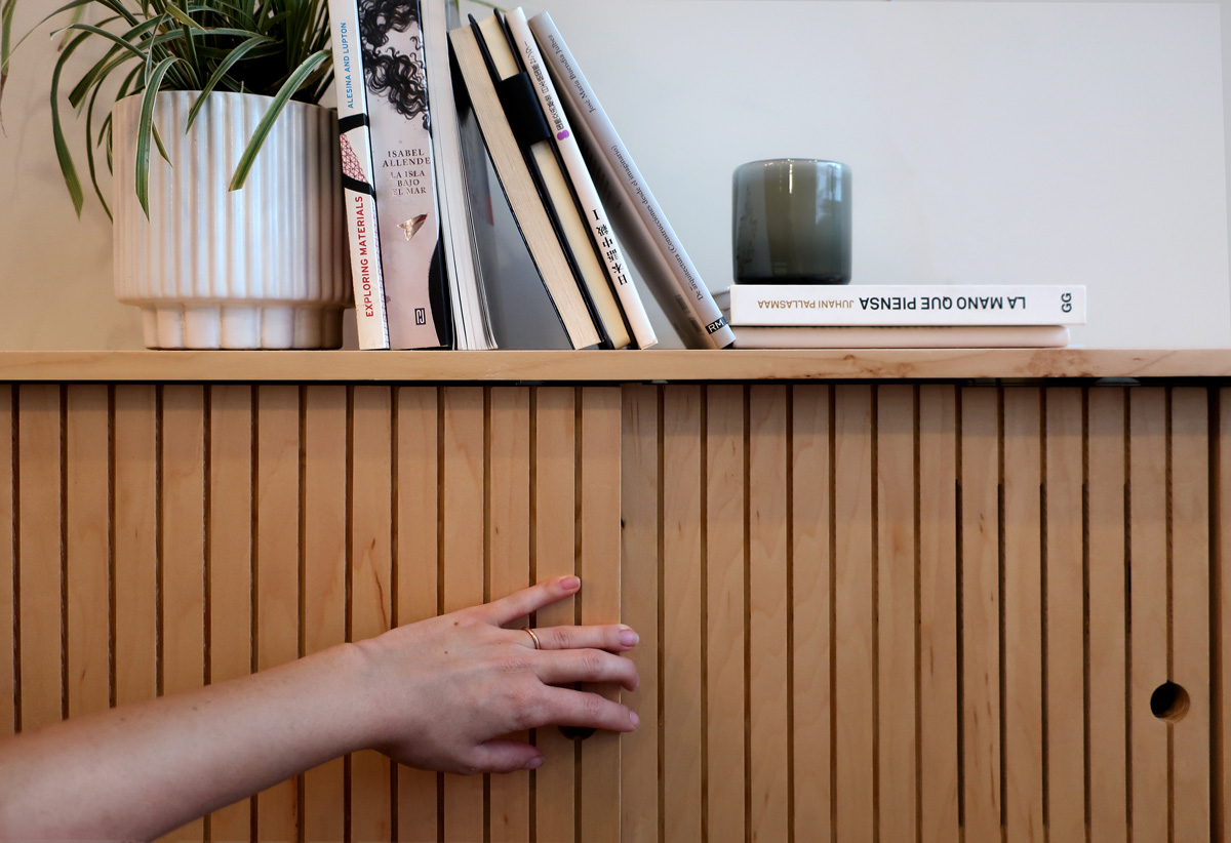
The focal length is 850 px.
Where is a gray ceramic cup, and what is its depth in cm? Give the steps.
Pixel: (792, 222)
Opposite edges: (790, 158), (793, 283)
Apparent size = sqrt((793 - 790)**2 + (283 - 158)**2) = 125 px
Real size ~ 8.0 cm
Depth = focal length * real size / apparent size = 850 * 8.0 / 125 = 54.4 cm
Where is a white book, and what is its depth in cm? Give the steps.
Pixel: (907, 304)
Opposite edges: (730, 304), (1084, 304)
Apparent size = 1084 - 730 = 354 px
Real size ~ 20.5 cm
Depth = focal length * real size / apparent size = 850 * 20.5 / 354 = 49.2 cm
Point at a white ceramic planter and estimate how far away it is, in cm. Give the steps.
Pixel: (233, 232)
Opposite edges: (186, 91), (272, 347)
Apparent size = sqrt((272 - 186)**2 + (347 - 91)**2) = 270 px
Real size ~ 16.0 cm
Depth = focal length * real size / apparent size = 850 * 16.0 / 270 = 50.4 cm
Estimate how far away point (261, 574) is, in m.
0.476
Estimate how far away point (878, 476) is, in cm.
50.0
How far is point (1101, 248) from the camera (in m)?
0.686
